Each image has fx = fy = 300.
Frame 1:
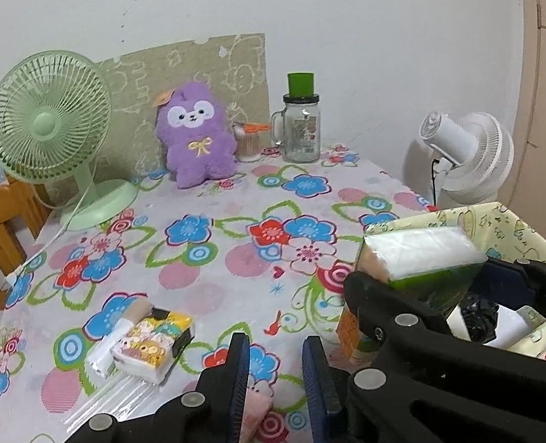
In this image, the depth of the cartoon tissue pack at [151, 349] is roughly 9 in.
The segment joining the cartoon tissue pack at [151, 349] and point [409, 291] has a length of 8 in.
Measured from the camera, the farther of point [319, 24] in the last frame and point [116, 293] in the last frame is point [319, 24] in the last frame.
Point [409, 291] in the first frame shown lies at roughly 4 in from the camera.
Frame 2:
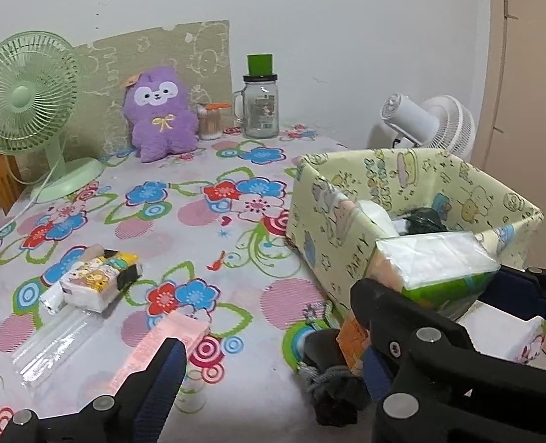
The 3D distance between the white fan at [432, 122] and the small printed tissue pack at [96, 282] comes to 35 in.
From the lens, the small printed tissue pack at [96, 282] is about 9 in away.
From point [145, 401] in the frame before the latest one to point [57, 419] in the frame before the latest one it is 4 in.
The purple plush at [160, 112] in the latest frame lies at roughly 22 in from the camera.
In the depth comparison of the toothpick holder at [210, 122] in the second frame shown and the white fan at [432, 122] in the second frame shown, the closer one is the toothpick holder.
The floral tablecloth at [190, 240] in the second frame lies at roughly 13 in from the camera.
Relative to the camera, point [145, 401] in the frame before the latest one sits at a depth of 9 in.
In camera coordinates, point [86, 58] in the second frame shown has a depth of 21 in.
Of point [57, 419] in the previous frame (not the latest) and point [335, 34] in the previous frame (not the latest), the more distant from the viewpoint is point [335, 34] in the previous frame (not the latest).
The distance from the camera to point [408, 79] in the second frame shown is 35 in.
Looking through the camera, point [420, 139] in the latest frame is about 31 in away.
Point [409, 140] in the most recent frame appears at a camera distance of 32 in.
